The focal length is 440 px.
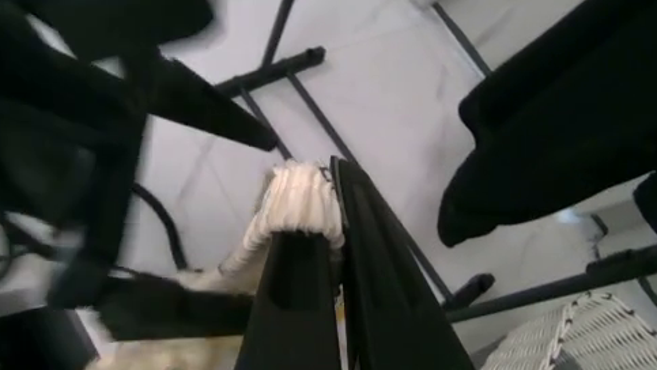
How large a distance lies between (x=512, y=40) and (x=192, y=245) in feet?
3.453

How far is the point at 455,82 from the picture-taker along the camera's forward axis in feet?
4.445

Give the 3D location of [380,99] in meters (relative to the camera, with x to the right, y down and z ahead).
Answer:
(0.138, -0.233, 1.232)

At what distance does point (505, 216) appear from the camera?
24.15 inches

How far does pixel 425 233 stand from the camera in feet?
3.637

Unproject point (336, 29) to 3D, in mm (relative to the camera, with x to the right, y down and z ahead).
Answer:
(20, -449, 1282)

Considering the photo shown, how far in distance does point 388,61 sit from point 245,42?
0.417 m

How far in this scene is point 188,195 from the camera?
0.939m

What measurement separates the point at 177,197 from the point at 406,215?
54.9 centimetres

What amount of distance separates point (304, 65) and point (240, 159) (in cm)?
33.0

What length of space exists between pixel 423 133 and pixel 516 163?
0.662 meters

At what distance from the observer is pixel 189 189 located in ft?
3.098

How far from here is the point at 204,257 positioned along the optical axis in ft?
2.959

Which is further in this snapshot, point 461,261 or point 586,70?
point 461,261

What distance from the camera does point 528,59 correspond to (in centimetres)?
68.1

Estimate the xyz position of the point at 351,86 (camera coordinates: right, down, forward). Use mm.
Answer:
(60, -268, 1216)

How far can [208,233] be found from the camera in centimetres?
92.3

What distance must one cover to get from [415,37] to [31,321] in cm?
123.3

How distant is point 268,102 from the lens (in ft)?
3.620

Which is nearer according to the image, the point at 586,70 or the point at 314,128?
the point at 586,70

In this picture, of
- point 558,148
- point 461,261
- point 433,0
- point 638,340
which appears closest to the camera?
point 558,148

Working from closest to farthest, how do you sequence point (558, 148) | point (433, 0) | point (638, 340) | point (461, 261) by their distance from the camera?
point (558, 148) → point (638, 340) → point (461, 261) → point (433, 0)

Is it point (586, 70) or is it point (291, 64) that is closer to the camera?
point (586, 70)
